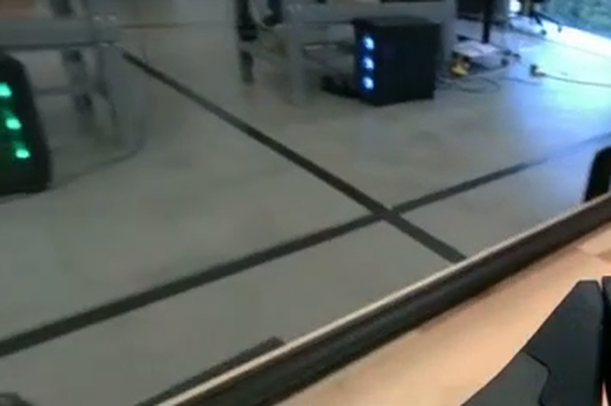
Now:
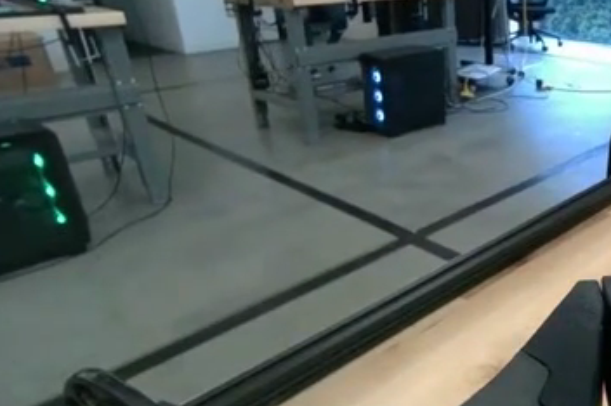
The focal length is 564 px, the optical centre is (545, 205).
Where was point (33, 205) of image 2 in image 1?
out of view
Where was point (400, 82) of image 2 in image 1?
[392, 52]
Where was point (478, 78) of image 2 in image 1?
[472, 56]
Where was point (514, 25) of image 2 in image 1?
[515, 4]
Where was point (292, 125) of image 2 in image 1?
[276, 82]
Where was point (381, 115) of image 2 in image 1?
[369, 82]
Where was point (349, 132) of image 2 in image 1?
[335, 96]
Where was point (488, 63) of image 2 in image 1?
[485, 41]
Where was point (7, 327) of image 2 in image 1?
out of view
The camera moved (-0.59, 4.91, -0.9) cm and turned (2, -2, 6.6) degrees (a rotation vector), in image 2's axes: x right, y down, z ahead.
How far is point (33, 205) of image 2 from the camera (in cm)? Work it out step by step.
Same point in image 1: out of view, so can't triangulate
Depth ≈ 205.7 cm
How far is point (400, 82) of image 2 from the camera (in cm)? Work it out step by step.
Same point in image 1: (392, 52)
Lens distortion: small
With the camera's turn undone = (392, 52) rotated by (-2, 2, -6.6) degrees = (399, 91)
Parallax in y = 91 − 82 = 9 px, too small to triangulate
Depth ≈ 320.8 cm
